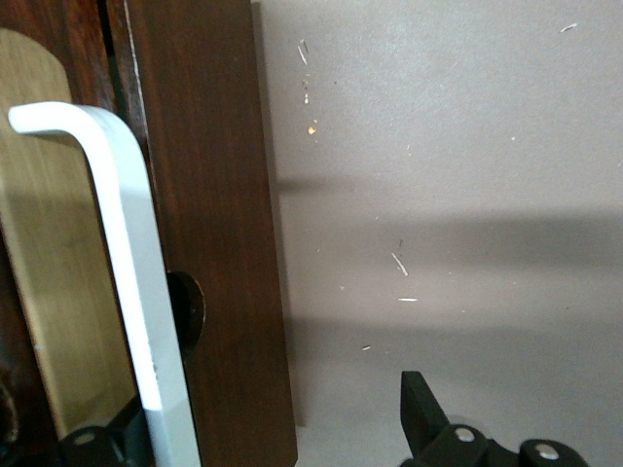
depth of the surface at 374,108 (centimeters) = 21.9
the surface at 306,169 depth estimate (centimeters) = 24.2
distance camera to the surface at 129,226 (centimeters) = 10.6
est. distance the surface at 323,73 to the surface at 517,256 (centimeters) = 15.4
